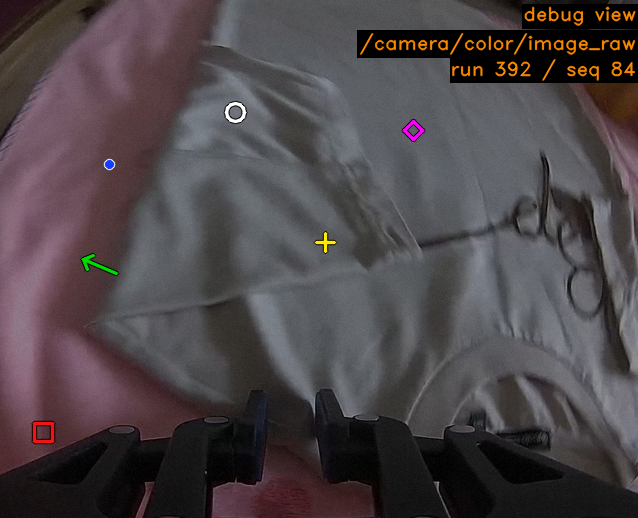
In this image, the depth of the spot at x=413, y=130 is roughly 261 mm.
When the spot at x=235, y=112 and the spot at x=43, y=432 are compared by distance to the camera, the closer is the spot at x=43, y=432.
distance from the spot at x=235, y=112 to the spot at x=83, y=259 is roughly 107 mm
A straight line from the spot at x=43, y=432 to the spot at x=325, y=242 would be 139 mm long.
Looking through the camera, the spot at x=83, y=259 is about 164 mm away.
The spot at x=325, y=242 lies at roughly 192 mm from the camera.
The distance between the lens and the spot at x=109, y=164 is 193 mm.
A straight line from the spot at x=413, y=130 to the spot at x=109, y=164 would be 176 mm long.
